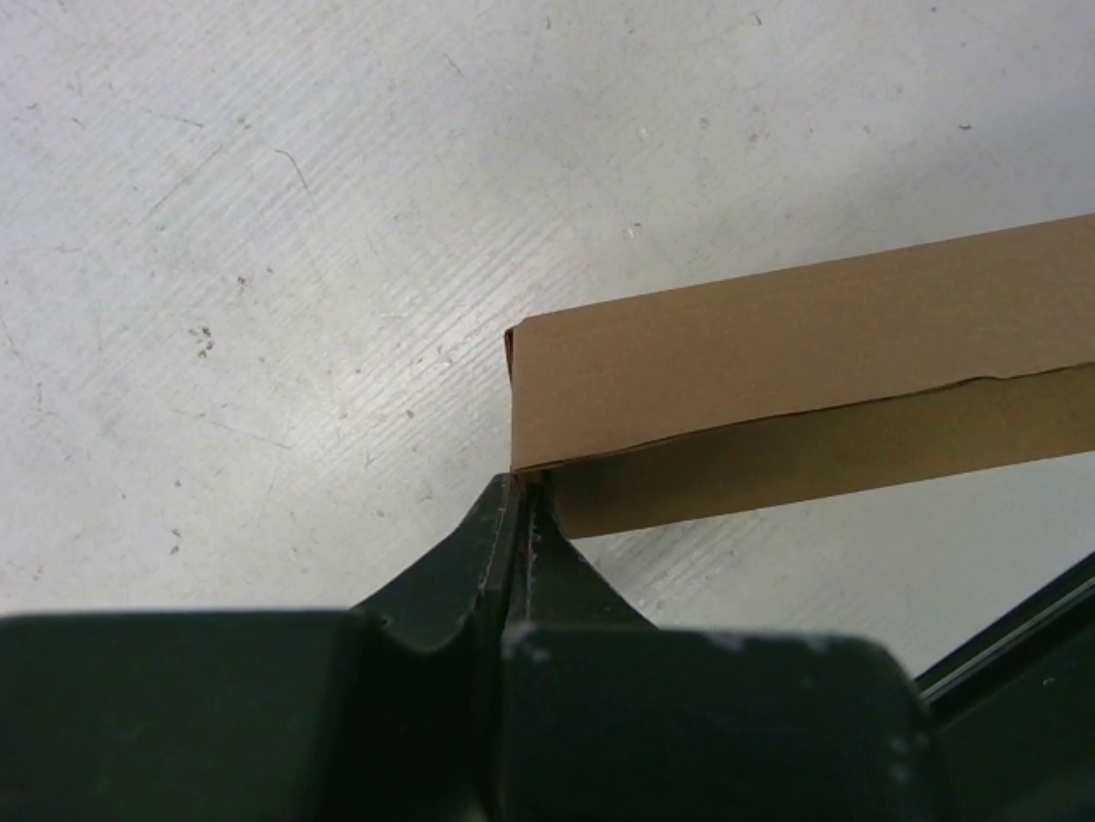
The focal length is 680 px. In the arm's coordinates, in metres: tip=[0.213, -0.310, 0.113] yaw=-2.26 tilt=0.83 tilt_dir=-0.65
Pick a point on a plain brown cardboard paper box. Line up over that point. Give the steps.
Plain brown cardboard paper box: pixel (941, 358)
Going straight down, the gripper lands at: (546, 450)
Offset right in the picture ≈ 0.081 m
Offset up in the picture ≈ 0.031 m
Picture right, in the arm's axes = (cos(yaw), sin(yaw)) = (cos(-2.26), sin(-2.26)) = (-0.636, -0.772)
Picture up, in the arm's axes = (-sin(yaw), cos(yaw)) = (0.772, -0.636)
Move = offset right × picture right + offset up × picture up = 0.081 × (-0.636, -0.772) + 0.031 × (0.772, -0.636) = (-0.028, -0.082) m
New position = tip + move = (0.213, -0.310) + (-0.028, -0.082) = (0.185, -0.392) m
Length of the move = √((-0.028)² + (-0.082)²) = 0.087 m
Lined up before moving (within 0.02 m)? 0.087 ≥ 0.02, so no
